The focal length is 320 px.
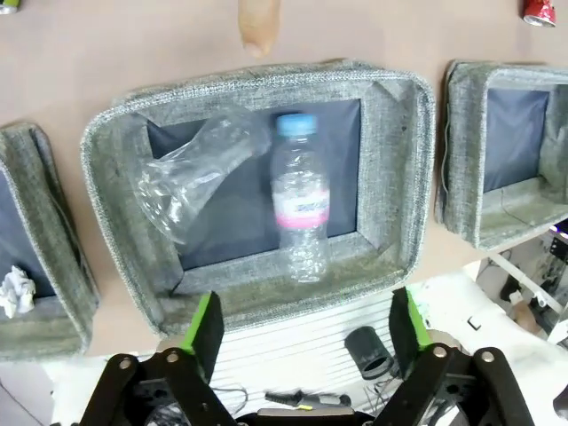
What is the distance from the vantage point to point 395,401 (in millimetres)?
75

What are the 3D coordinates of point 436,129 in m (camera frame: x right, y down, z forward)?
(0.179, -0.107, 0.349)

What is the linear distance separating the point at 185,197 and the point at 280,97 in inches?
5.11

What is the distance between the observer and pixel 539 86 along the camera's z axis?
0.350 m

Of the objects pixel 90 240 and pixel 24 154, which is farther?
pixel 90 240

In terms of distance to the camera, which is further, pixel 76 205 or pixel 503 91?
pixel 503 91

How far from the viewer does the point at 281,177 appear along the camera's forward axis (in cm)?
28.6

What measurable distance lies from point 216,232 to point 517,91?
448 millimetres

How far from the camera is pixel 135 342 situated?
0.367 meters

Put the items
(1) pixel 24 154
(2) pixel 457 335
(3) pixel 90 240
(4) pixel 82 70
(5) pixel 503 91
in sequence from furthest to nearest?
(2) pixel 457 335 > (5) pixel 503 91 > (3) pixel 90 240 > (4) pixel 82 70 > (1) pixel 24 154

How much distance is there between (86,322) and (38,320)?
0.129 meters

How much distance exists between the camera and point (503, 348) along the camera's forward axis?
0.468 meters

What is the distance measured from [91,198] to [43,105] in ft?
0.427

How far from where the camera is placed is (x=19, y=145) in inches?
7.60

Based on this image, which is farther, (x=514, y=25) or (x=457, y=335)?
(x=457, y=335)

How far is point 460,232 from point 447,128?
0.130 meters

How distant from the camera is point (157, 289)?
306mm

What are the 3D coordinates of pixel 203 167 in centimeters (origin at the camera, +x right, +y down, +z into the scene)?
(-7.8, -4.7, 28.9)

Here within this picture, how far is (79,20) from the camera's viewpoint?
0.665 feet

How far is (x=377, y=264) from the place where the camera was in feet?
1.196

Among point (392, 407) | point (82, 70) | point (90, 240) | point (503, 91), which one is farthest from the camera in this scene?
point (503, 91)

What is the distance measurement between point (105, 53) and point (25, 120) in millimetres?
104

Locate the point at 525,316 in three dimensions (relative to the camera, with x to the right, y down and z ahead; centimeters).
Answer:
(197.5, 81.8, 205.4)
